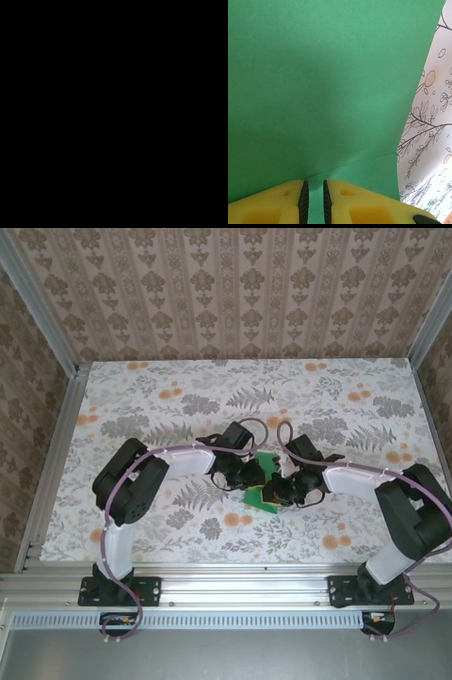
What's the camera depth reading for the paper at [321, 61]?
7.6 centimeters
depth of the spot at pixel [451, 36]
13.0 centimeters
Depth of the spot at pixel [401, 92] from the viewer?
11.5 centimeters
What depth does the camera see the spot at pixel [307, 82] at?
7.6 centimeters
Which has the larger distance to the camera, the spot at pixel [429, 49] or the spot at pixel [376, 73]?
The spot at pixel [429, 49]
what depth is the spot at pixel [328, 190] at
8.2 centimeters
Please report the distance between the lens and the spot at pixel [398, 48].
10.1 centimeters
